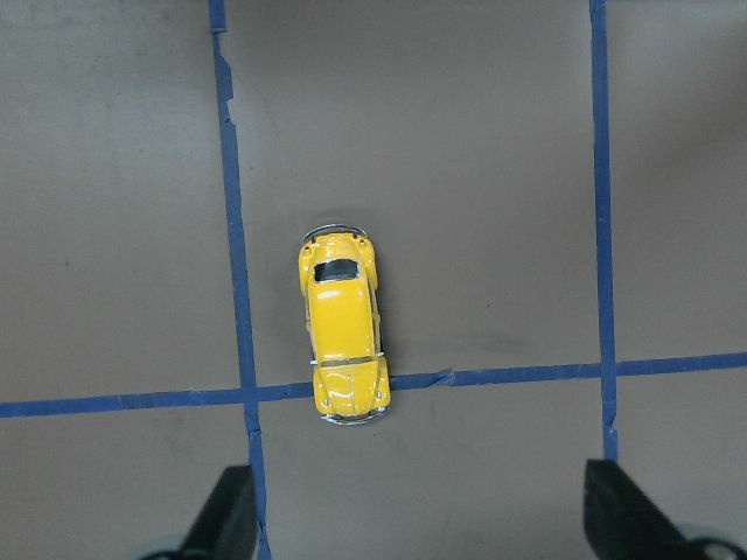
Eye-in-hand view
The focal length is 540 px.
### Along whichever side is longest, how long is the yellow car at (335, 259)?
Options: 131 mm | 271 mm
131 mm

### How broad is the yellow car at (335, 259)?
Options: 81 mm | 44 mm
44 mm

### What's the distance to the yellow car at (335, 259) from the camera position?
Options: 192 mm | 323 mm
323 mm

